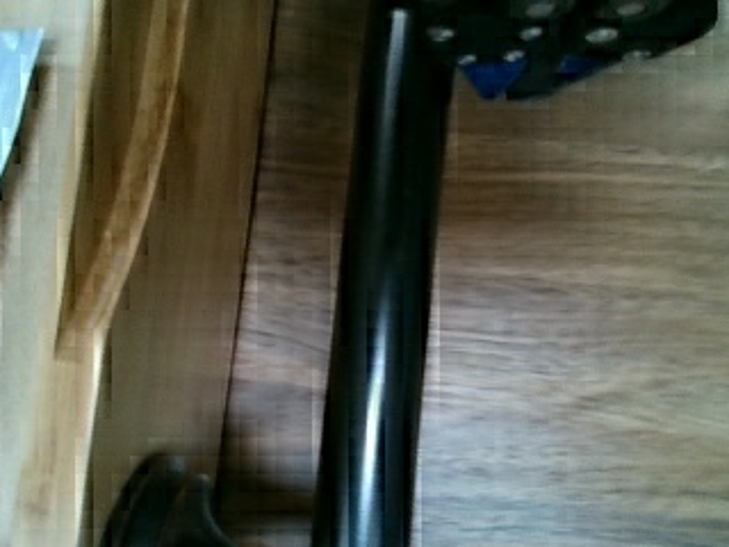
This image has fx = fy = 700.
Check whether the distance from the camera to point 260,466 is below 0.09 m. True or false?
=> false
Depth estimate for point 511,504, please. A rough figure will do.
=> Estimated at 0.21 m.
Please give distance of point 511,504 from point 575,215. A rough figure will do.
=> Looks like 0.09 m.
Tell me how far into the scene point 721,206 sits, measured from the camera. A rough figure will do.
=> Estimated at 0.21 m.
Report the depth value at point 575,215. A rough figure will do.
=> About 0.22 m.
Range to point 536,404? A rough figure will do.
=> It's roughly 0.21 m from the lens.
So how far away from us is point 445,349 in this picture? A rough figure will do.
=> Point 445,349 sits about 0.22 m away.
